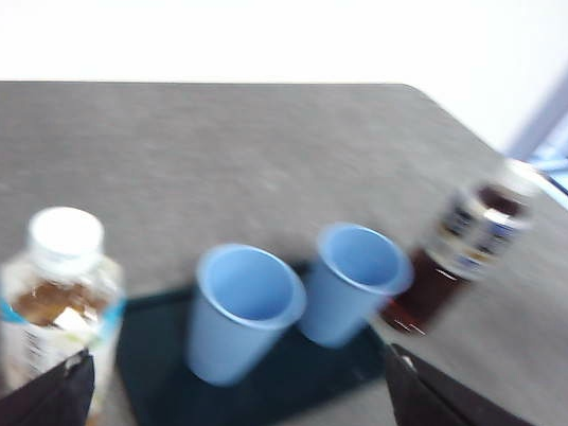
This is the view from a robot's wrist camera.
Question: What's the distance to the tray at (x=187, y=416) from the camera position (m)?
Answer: 0.399 m

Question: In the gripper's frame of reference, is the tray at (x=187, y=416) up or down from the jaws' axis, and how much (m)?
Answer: 0.202 m down

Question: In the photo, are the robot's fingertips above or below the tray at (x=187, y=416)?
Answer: above

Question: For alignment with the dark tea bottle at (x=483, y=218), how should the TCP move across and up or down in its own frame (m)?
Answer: 0.211 m to the right, then 0.055 m down

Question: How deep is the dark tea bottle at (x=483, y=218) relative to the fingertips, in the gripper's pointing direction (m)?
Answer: 0.299 m

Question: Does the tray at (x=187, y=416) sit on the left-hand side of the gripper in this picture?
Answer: yes

